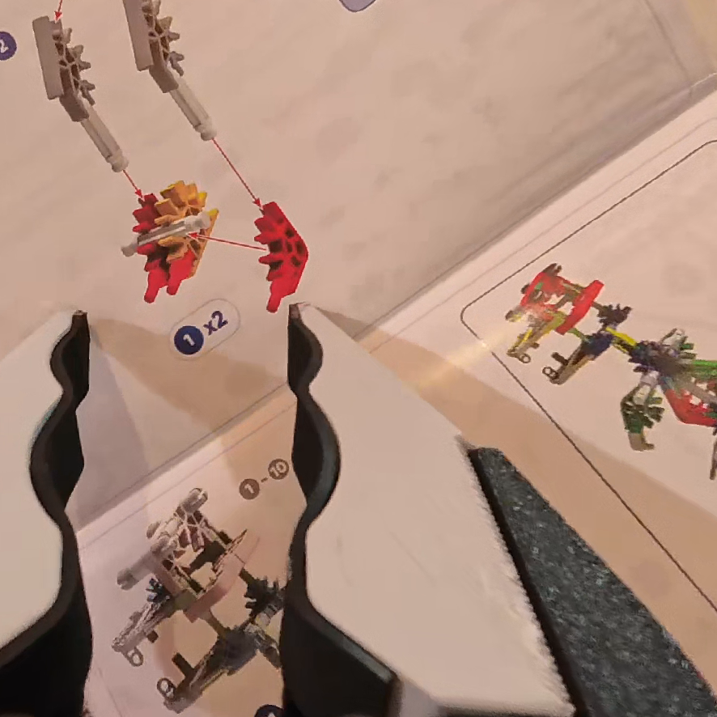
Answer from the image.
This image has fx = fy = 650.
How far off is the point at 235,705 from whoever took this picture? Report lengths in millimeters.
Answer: Looks like 145 mm.
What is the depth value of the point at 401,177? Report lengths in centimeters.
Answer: It's 16.0 cm away.
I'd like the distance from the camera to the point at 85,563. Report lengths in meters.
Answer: Close to 0.145 m.
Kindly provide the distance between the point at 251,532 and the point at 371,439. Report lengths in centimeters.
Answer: I'd say 6.5 cm.
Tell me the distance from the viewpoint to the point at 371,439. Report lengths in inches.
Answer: 3.9 in from the camera.
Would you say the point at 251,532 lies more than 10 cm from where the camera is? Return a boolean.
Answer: true
